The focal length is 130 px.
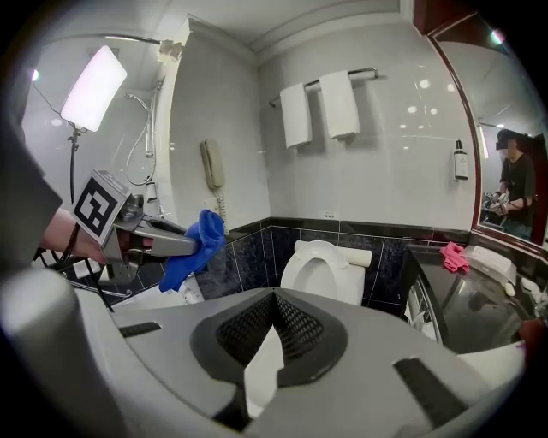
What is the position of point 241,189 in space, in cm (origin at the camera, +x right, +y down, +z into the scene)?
(-18.9, -18.3, 68.4)

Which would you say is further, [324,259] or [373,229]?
[373,229]

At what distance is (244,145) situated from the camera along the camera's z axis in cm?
66.7

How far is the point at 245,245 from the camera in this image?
73.5 centimetres

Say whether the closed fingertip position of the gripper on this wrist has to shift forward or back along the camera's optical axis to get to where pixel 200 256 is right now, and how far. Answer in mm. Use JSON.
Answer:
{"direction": "forward", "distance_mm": 82}

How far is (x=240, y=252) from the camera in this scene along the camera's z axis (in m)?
0.708

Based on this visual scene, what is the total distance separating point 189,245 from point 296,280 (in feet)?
1.639

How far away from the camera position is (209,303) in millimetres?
71

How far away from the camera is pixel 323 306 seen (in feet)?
0.234

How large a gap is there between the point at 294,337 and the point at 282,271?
94.3 centimetres

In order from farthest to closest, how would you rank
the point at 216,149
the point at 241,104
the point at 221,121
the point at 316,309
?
the point at 241,104 → the point at 221,121 → the point at 216,149 → the point at 316,309

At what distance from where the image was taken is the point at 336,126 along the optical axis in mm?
445

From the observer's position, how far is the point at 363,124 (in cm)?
44.1

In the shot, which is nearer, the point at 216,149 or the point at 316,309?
the point at 316,309

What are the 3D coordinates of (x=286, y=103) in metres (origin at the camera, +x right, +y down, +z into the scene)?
(0.058, -0.632, 0.541)

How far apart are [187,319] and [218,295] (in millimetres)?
689

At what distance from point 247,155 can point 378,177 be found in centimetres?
69.2

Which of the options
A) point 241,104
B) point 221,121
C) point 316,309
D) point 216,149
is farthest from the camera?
point 241,104

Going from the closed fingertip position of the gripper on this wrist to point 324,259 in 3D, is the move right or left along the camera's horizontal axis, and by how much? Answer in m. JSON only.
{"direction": "right", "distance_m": 0.202}

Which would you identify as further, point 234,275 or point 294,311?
point 234,275

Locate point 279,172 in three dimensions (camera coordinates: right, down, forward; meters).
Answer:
(0.026, -0.315, 0.774)

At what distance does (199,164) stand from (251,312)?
0.599 m

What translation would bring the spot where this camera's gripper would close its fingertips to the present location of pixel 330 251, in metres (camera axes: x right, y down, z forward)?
(0.224, 0.063, 0.378)

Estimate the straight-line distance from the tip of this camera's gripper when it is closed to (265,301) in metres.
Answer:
0.019

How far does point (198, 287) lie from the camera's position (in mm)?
514

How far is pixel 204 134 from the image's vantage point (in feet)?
1.553

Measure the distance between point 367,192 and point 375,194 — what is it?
3.8cm
